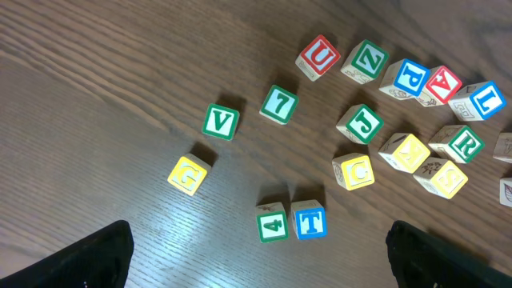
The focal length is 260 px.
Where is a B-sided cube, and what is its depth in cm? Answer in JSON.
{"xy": [360, 124], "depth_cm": 26.0}
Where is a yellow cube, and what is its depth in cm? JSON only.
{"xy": [190, 170], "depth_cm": 25.7}
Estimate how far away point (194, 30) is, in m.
0.28
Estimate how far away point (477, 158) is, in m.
0.30
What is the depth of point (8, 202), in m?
0.28
